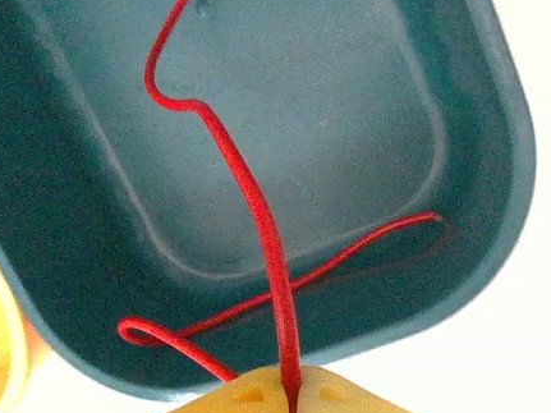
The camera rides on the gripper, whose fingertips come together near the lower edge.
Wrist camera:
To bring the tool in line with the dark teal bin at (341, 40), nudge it right.
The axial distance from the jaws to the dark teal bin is 12 cm.
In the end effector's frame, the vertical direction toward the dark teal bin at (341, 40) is up.
